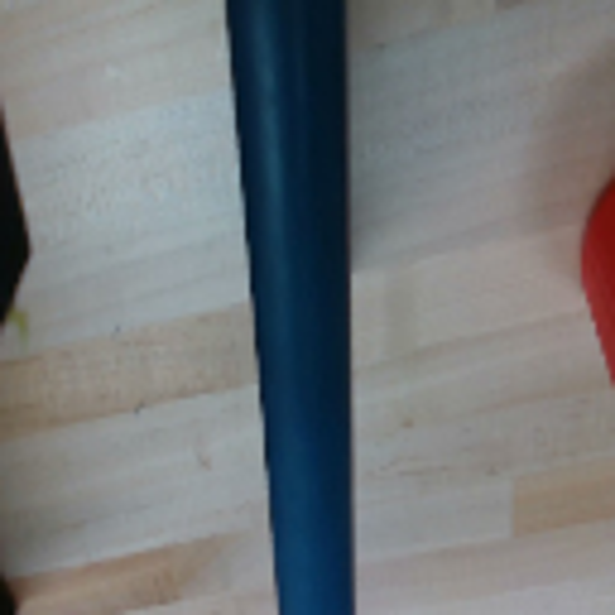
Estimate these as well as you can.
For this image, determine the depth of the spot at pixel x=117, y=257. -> ~242mm.
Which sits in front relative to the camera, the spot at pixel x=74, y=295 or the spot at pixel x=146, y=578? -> The spot at pixel x=74, y=295.
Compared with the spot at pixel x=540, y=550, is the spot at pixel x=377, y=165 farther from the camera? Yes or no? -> No.
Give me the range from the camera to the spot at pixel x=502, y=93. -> ~221mm.
